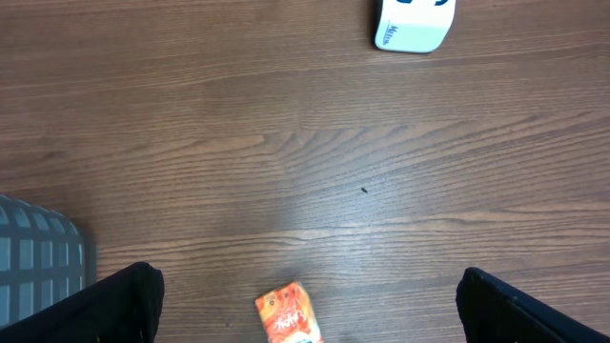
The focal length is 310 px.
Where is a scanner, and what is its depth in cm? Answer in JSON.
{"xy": [413, 22], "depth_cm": 38.2}
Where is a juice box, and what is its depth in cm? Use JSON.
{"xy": [289, 315], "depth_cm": 32.0}
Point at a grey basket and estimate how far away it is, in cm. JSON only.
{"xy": [38, 257], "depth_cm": 24.7}
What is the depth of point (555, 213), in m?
0.382
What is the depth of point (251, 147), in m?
0.392
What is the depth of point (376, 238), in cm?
36.9
